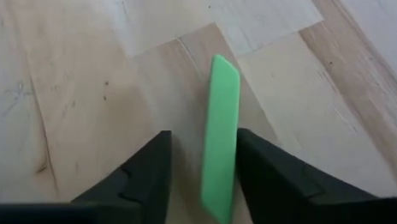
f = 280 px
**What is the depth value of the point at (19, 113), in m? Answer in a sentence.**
The z-distance from the camera to the point at (19, 113) is 0.120 metres.

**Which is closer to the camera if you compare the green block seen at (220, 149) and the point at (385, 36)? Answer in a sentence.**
Comparing the green block seen at (220, 149) and the point at (385, 36), the smaller distance from the camera belongs to the green block seen at (220, 149).

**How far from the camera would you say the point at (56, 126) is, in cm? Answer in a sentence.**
The distance from the camera to the point at (56, 126) is 11.9 centimetres.

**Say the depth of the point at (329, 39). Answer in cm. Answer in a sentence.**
The camera sees the point at (329, 39) at a depth of 12.3 centimetres.

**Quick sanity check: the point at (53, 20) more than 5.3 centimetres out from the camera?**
yes

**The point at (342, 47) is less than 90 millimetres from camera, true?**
no

